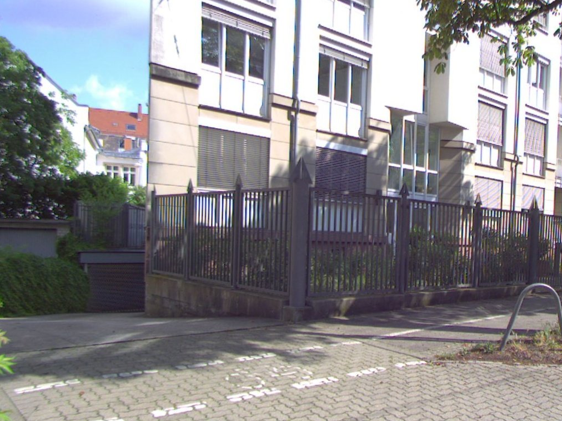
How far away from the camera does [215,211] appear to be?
431 inches

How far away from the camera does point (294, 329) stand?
7834 mm

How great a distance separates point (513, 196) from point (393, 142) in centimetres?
582

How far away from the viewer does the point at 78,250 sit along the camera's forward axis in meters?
25.8

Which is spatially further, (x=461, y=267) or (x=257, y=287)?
(x=461, y=267)

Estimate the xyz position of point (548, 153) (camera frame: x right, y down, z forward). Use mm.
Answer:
(12629, -2639, 24739)

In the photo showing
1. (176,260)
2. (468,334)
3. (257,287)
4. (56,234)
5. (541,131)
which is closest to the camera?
(468,334)

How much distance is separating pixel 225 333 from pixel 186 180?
23.3 feet

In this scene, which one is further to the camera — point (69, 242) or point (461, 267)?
point (69, 242)

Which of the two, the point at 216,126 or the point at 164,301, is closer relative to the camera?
the point at 164,301

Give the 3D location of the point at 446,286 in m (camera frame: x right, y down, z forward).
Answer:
(3.40, 1.50, 10.94)

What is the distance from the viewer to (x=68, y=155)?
36.3 metres

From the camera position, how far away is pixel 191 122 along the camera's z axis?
14176mm

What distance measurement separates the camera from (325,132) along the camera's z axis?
654 inches

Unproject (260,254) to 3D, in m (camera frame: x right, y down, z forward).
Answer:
(-0.35, 0.78, 10.21)

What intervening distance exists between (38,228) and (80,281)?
444cm

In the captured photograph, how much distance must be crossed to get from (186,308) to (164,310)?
1.01 meters

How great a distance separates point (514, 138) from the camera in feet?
75.0

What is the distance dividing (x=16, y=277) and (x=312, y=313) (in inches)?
400

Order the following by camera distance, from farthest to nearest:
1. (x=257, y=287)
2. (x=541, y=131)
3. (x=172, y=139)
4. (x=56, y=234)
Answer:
(x=56, y=234)
(x=541, y=131)
(x=172, y=139)
(x=257, y=287)

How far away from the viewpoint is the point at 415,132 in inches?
787

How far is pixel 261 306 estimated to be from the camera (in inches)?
364

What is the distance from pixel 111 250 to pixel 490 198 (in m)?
17.1
